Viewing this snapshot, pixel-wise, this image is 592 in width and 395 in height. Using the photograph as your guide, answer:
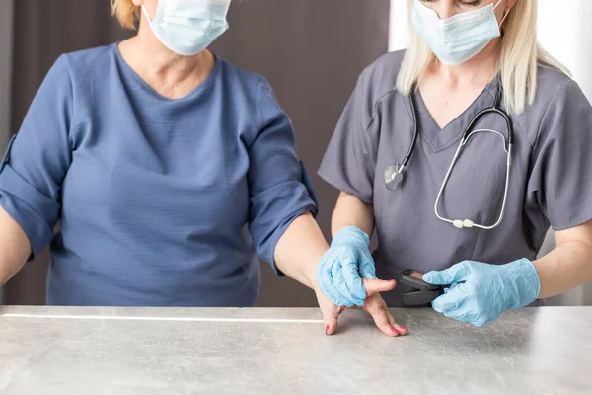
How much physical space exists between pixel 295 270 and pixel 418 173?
327mm

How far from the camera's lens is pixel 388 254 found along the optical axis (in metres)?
1.57

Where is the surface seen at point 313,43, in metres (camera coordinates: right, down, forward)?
(0.06, -0.52, 2.50)

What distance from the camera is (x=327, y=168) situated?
165 cm

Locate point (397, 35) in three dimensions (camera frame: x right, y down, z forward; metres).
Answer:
(0.34, -0.54, 2.43)

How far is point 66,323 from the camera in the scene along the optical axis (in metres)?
1.22

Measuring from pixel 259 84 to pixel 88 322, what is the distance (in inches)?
26.9

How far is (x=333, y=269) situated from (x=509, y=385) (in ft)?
1.19

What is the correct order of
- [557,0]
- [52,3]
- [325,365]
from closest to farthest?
1. [325,365]
2. [557,0]
3. [52,3]

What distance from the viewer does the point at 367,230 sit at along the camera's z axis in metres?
1.62

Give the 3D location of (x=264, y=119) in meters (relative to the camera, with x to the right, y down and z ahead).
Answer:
(-0.07, -0.17, 1.60)

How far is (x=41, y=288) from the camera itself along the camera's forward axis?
7.95 ft

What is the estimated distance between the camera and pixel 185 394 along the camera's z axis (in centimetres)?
97

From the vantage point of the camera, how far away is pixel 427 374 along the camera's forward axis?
106 centimetres

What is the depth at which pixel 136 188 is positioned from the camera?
1.50 metres

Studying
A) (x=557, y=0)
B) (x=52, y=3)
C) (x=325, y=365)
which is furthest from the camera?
(x=52, y=3)

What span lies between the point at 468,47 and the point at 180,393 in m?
0.90

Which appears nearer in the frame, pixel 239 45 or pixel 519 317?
pixel 519 317

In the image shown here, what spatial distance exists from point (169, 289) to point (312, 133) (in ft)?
3.70

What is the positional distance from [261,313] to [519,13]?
801mm

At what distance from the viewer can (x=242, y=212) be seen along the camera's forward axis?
5.23 ft

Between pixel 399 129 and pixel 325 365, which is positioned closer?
pixel 325 365
